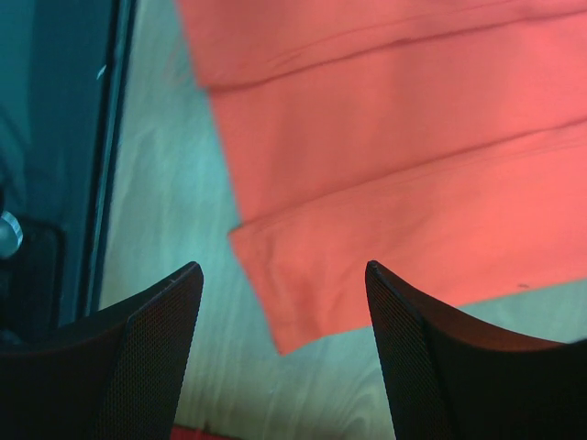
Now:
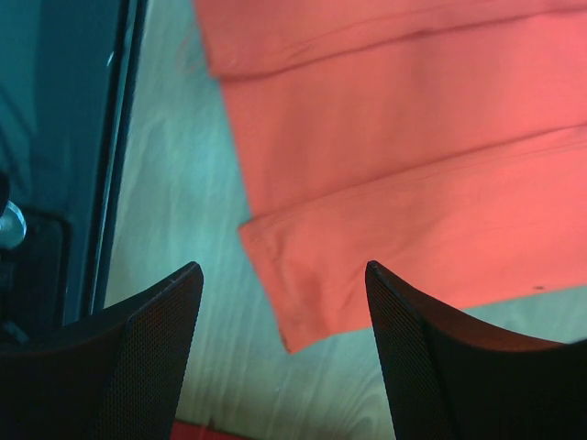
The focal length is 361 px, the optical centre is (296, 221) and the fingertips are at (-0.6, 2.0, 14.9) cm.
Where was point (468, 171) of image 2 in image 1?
[455, 173]
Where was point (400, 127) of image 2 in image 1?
[389, 131]
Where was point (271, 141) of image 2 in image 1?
[259, 148]
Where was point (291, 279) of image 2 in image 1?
[282, 282]
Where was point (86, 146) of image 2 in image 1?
[79, 156]
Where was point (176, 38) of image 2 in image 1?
[165, 51]
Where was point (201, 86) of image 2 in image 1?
[190, 96]
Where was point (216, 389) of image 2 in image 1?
[211, 392]
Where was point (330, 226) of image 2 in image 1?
[319, 229]
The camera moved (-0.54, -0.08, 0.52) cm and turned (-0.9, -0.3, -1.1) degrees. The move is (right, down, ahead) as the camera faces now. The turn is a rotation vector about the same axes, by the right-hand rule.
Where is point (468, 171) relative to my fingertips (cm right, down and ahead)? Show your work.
Same point in image 1: (455, 173)
Lens distortion: small
With the camera's turn undone = (455, 173) rotated by (0.9, 0.3, 1.1) degrees = (459, 170)
Shift in x = 459 - 468 = -9 px, too small to triangulate
Depth ≈ 20.4 cm
Right of the camera = (x - centre x) * depth / focal length = (468 - 296) * 20.4 / 361 = 9.7 cm
Down from the camera = (y - centre y) * depth / focal length = (171 - 221) * 20.4 / 361 = -2.8 cm
From the fingertips = (right, down, depth) - fingertips = (9.7, -2.8, 20.4) - (-0.6, 2.0, 14.9) = (10.3, -4.8, 5.5) cm
Would closing now pinch that exact spot? no
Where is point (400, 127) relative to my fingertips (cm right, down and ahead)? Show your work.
Same point in image 1: (389, 131)
Lens distortion: small
With the camera's turn undone = (389, 131) rotated by (0.9, 0.3, 1.1) degrees = (393, 127)
Shift in x = 393 - 400 = -7 px, too small to triangulate
Depth ≈ 19.8 cm
Right of the camera = (x - centre x) * depth / focal length = (400 - 296) * 19.8 / 361 = 5.7 cm
Down from the camera = (y - centre y) * depth / focal length = (127 - 221) * 19.8 / 361 = -5.2 cm
From the fingertips = (right, down, depth) - fingertips = (5.7, -5.2, 19.8) - (-0.6, 2.0, 14.9) = (6.3, -7.2, 4.9) cm
Would closing now pinch that exact spot? no
